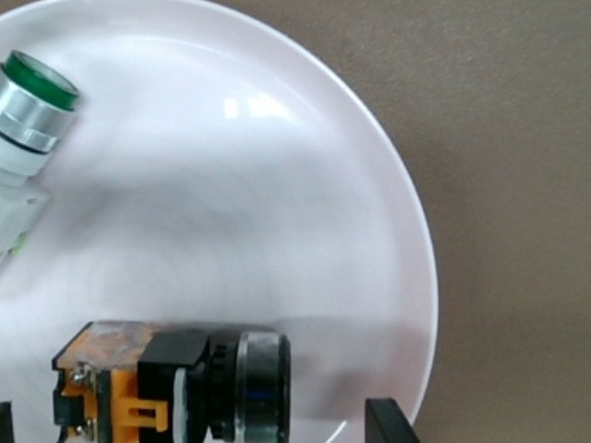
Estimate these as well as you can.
Input: How far does the camera sit from pixel x=442, y=265 (inches)?
Output: 7.5
Input: What's the distance from my viewpoint to the pink plate located at x=347, y=133 (inches)?
Output: 6.9
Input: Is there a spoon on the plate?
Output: No, there isn't.
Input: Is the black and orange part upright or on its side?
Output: On its side.
Input: what depth is pixel x=214, y=74 at
In inches, please.
Output: 7.0
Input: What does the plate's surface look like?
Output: It is smooth and glossy, with bright reflections and faint circular rings.
